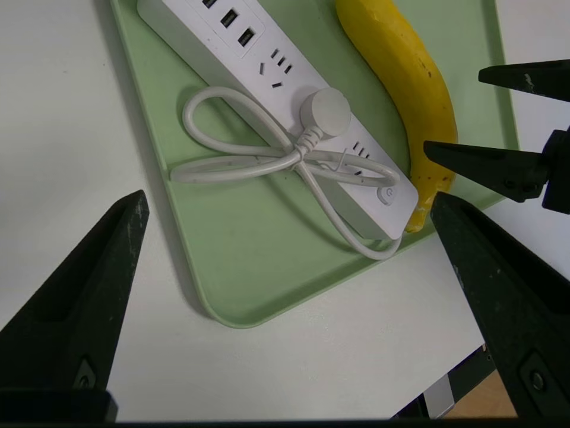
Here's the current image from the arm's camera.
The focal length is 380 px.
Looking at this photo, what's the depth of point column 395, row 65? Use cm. Around 30.0 cm
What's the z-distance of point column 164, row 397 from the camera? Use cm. Around 23.0 cm
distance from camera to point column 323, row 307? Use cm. Around 29.8 cm
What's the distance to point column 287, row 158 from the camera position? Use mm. Around 228 mm
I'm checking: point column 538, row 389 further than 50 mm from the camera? Yes
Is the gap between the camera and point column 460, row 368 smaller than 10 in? No
